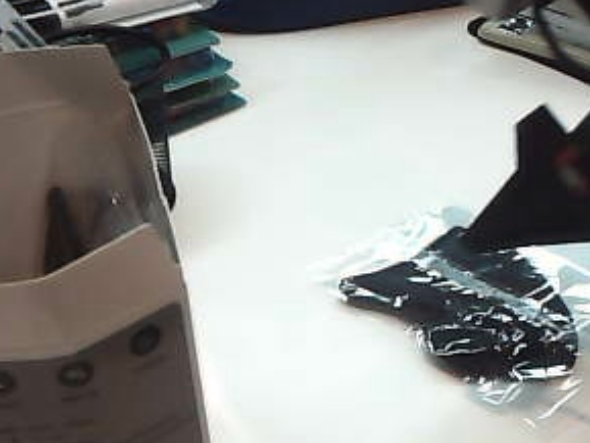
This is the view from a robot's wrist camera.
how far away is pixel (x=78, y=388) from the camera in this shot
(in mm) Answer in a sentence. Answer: The distance between the lens and pixel (x=78, y=388) is 271 mm.
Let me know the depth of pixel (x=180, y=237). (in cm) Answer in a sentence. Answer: Pixel (x=180, y=237) sits 57.1 cm from the camera.
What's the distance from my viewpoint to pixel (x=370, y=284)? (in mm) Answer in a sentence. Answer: In camera coordinates, pixel (x=370, y=284) has a depth of 535 mm.
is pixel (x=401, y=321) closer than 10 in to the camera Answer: No.
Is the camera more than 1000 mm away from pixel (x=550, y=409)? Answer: No.
